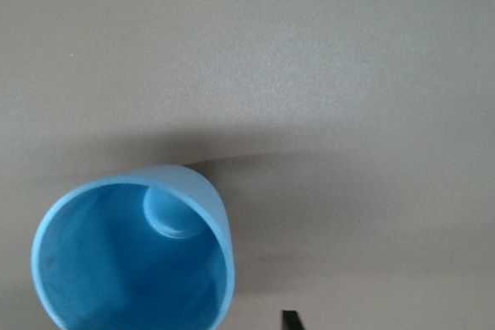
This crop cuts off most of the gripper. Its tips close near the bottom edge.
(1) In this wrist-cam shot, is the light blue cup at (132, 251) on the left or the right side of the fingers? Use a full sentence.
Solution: The lateral correction needed for the light blue cup at (132, 251) is to the left.
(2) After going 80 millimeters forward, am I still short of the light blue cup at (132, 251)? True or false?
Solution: False.
